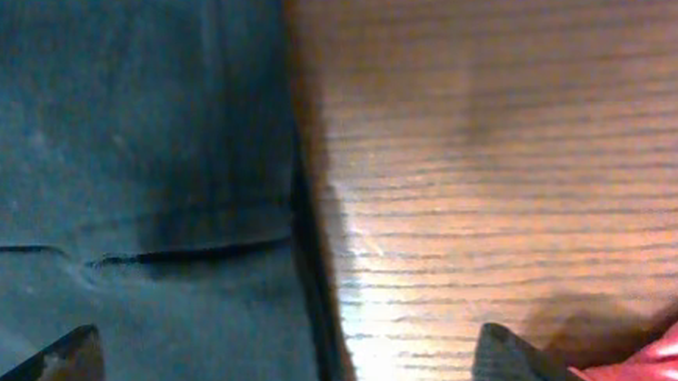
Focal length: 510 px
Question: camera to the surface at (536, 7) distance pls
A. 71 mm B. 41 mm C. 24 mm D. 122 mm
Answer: D.

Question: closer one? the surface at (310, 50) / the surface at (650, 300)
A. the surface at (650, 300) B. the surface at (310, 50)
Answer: B.

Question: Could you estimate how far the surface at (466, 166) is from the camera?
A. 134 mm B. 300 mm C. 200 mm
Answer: A.

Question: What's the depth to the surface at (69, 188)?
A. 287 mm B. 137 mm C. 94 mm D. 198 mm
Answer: B.

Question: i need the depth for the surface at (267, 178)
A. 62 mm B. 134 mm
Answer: B.

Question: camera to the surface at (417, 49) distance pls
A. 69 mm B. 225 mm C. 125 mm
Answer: C.

